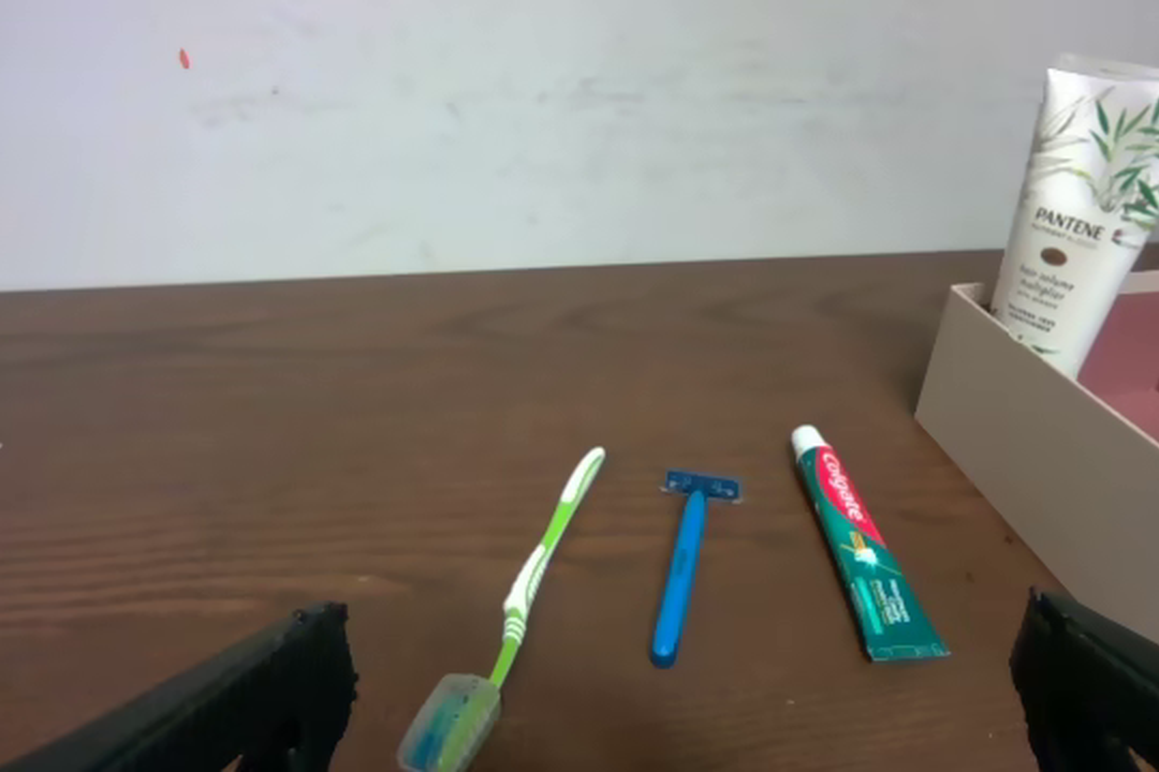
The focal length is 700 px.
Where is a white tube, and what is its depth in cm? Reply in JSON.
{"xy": [1125, 119], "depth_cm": 29.3}
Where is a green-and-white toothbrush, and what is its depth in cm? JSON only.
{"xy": [458, 715], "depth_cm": 24.7}
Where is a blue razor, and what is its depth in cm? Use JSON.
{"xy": [700, 485], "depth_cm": 36.5}
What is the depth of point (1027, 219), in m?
0.34
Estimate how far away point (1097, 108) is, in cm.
30.1
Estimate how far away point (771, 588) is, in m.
0.32
